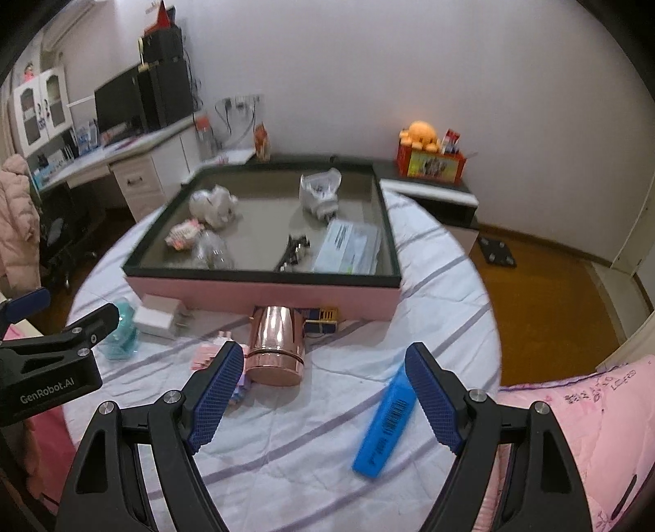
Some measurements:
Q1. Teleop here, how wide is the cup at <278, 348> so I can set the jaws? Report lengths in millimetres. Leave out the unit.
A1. 42

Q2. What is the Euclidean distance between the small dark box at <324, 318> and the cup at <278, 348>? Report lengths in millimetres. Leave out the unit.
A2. 55

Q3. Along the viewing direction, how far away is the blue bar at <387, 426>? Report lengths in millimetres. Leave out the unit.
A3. 157

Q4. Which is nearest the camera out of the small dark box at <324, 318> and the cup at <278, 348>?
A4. cup

